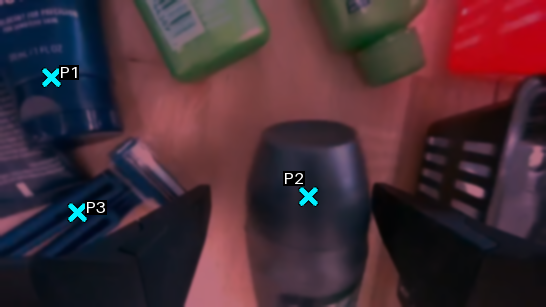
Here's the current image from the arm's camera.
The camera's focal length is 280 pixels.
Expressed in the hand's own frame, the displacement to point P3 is 8.5 centimeters to the left, 0.2 centimeters down and 0.5 centimeters back.
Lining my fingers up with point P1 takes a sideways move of 8.1 centimeters to the left.
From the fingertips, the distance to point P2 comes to 3.2 centimeters.
